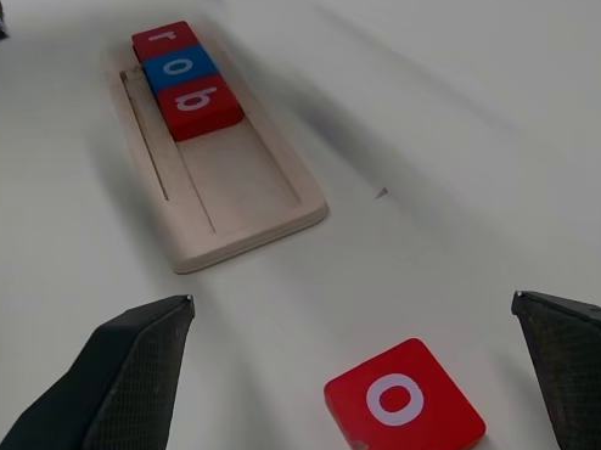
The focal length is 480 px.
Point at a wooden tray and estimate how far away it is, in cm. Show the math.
Location: (231, 189)
Endpoints: (137, 166), (269, 117)
Apparent size = √((269 - 137)² + (166 - 117)²) = 141 px
Actual size ≈ 5.8 cm
Distance = focal length × actual size / apparent size = 480 × 5.8 / 141 = 19.7 cm
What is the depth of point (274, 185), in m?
0.18
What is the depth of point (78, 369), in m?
0.07
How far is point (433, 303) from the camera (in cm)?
15.4
